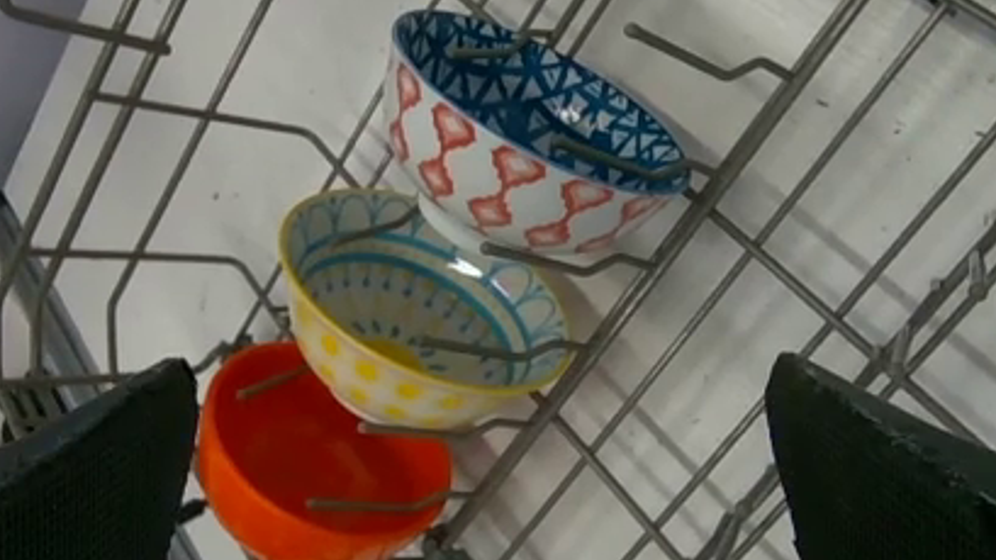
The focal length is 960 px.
Could you estimate how far the orange bowl at pixel [281, 449] is from the camera? I need it in centimeters. Format: JSON -> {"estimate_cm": 39.4}
Please say if the yellow dotted bowl at pixel [383, 286] is on the left or right of the tool. Format: JSON -> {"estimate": "left"}
Which way to the orange bowl at pixel [281, 449] from the tool tip, left or right? Format: JSON -> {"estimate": "left"}
Along the line the hand is pointing, how far ahead of the fingertips does the yellow dotted bowl at pixel [383, 286] lie? I need it in centimeters. Format: JSON -> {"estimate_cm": 16.5}
